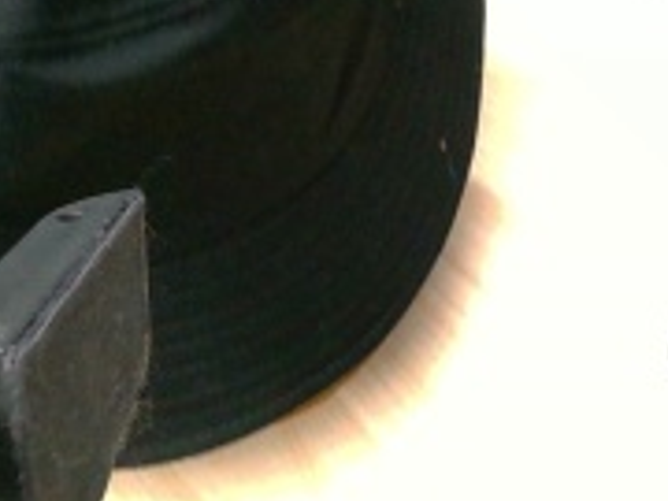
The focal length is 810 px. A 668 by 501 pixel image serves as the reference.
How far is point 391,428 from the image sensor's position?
330 mm

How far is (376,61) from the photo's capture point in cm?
25.8

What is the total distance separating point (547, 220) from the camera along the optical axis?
1.244 feet

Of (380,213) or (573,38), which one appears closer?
(380,213)

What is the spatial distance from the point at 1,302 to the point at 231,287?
0.193 m

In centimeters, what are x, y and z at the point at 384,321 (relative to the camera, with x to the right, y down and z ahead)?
(1.8, 2.5, 29.4)

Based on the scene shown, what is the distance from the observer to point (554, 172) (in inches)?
15.65

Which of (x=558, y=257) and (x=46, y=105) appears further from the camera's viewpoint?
(x=558, y=257)

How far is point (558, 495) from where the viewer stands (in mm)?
302

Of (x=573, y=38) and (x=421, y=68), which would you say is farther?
(x=573, y=38)

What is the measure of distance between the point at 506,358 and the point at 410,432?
0.168ft

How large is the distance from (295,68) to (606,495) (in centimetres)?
19.3

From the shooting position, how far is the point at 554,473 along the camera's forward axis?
0.307 m

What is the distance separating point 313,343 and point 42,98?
130 millimetres

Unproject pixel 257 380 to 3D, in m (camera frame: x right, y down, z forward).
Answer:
(-0.025, 0.043, 0.275)

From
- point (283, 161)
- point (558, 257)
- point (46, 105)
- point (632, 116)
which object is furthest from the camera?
point (632, 116)

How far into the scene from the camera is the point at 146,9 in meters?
0.186

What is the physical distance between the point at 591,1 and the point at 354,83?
287 millimetres

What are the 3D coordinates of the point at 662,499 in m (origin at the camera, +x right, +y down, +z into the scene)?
(0.117, 0.088, 0.295)

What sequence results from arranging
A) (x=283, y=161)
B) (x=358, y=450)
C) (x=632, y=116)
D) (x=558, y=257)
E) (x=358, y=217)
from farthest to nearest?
(x=632, y=116), (x=558, y=257), (x=358, y=450), (x=358, y=217), (x=283, y=161)

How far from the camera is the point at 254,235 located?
262mm

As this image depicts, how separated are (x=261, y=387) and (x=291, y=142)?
0.280 ft

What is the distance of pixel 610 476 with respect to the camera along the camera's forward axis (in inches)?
11.91
